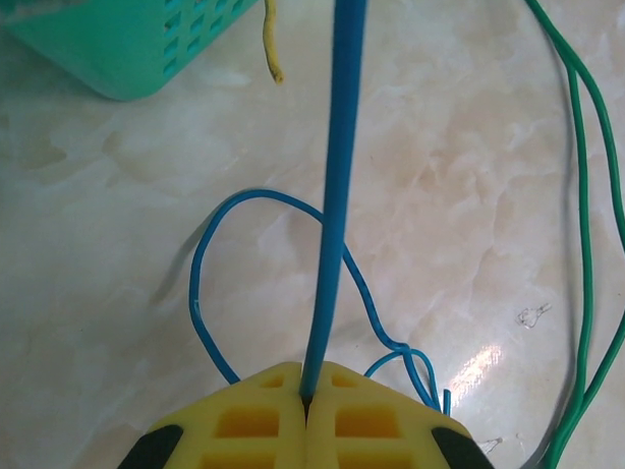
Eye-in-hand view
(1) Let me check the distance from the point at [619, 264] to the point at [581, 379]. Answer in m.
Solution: about 0.052 metres
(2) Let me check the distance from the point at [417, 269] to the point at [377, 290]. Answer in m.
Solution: about 0.018 metres
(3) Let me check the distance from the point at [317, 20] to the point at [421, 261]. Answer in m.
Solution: about 0.104 metres
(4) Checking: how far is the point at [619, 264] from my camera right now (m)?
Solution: about 0.168 metres
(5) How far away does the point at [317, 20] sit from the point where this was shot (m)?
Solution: about 0.160 metres
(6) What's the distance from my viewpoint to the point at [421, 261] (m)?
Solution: about 0.152 metres
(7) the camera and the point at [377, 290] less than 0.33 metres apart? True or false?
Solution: true
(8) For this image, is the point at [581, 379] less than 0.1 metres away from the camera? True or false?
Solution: false
